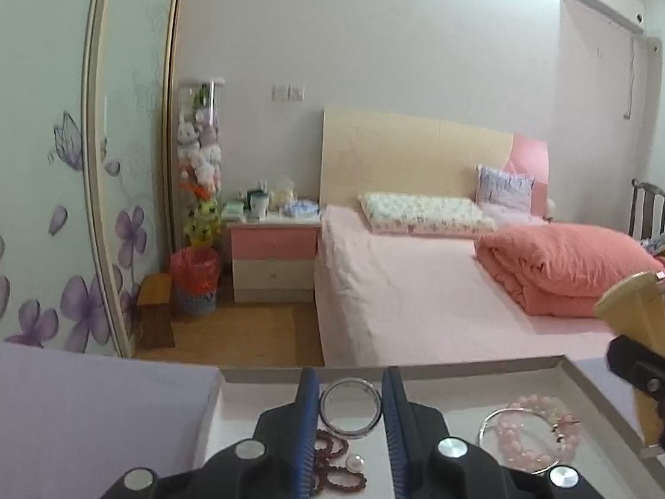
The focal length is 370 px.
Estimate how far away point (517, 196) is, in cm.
204.3
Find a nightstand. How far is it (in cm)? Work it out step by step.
Pixel: (273, 251)
Opposite edges: (273, 214), (273, 302)
Size in pixels = 302 - 214 = 88 px
Real size ≈ 46.3 cm
Depth = focal length * real size / size in pixels = 370 * 46.3 / 88 = 194.7 cm
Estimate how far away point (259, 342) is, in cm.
163.1
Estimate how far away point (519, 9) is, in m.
1.725
